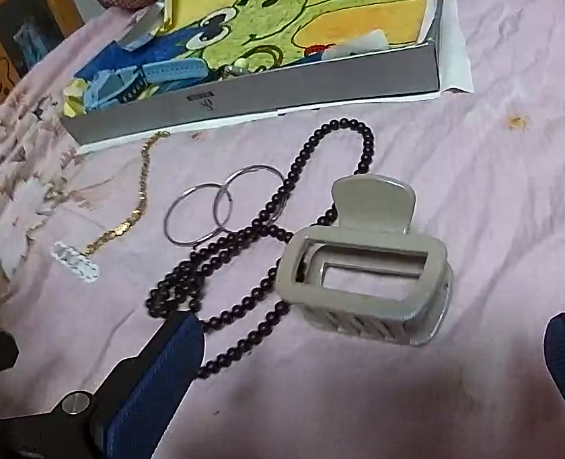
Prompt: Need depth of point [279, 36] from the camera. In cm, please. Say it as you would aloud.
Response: Thirty-four centimetres

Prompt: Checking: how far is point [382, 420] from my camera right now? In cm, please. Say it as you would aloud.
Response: Thirteen centimetres

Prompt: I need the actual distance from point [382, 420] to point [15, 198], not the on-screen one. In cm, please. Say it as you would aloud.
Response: Thirty-nine centimetres

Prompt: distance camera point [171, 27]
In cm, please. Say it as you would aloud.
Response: Forty-seven centimetres

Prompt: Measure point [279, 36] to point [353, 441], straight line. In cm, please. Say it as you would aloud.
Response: Thirty-three centimetres

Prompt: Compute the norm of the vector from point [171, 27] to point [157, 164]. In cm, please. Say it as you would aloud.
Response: Twenty-eight centimetres

